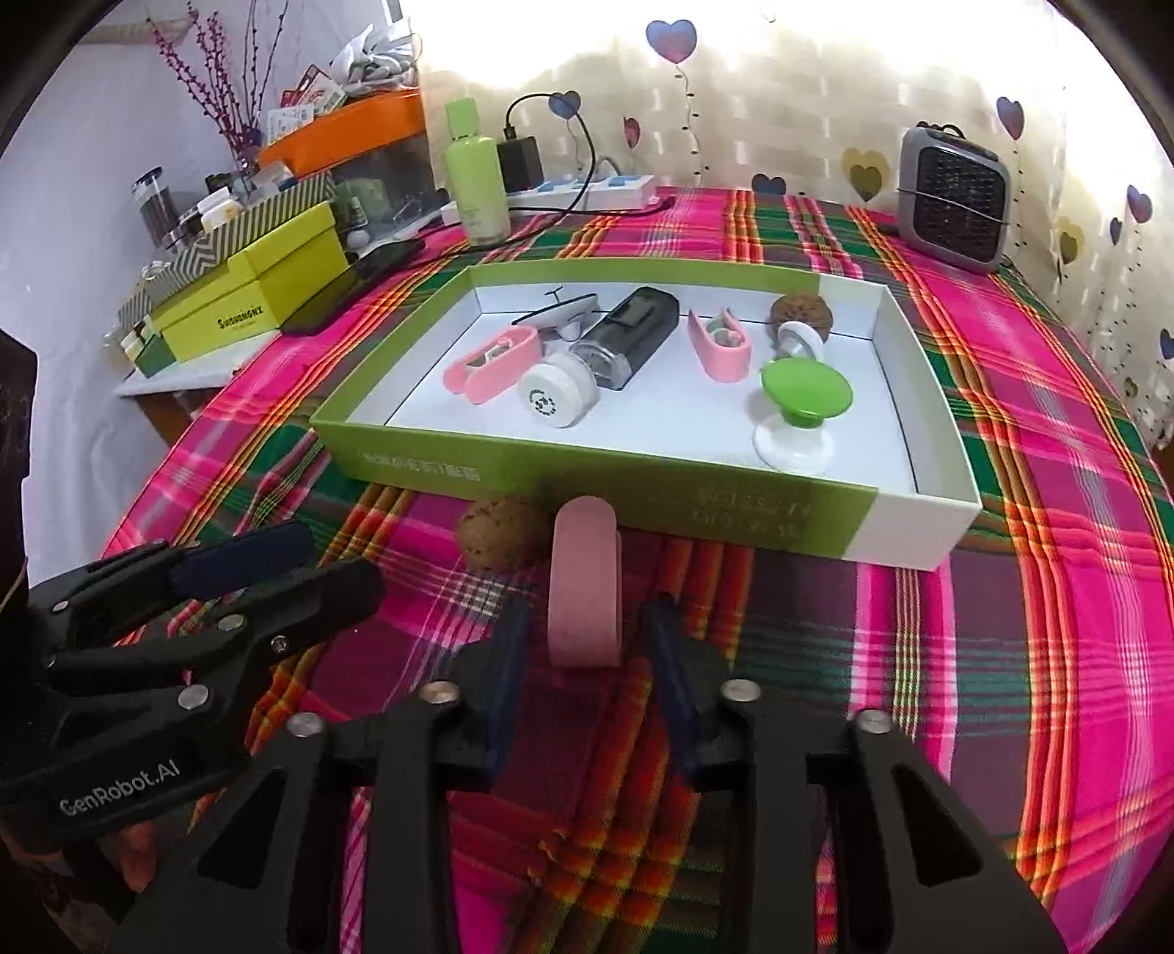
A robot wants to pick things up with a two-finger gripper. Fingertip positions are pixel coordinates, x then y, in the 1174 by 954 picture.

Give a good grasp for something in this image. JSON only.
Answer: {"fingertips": [[505, 396], [628, 420]]}

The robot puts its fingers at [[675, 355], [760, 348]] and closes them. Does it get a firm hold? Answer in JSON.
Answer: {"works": true}

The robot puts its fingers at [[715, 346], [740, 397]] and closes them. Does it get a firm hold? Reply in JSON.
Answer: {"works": false, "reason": "finger_hits_object"}

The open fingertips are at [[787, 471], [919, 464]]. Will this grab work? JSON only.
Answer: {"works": false, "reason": "finger_hits_object"}

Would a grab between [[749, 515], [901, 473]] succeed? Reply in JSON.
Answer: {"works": false, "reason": "slips"}

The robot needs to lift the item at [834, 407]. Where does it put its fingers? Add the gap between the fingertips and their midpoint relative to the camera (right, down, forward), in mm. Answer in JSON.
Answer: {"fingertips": [[726, 415], [864, 456]], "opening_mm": 56, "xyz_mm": [80, -22, 156]}

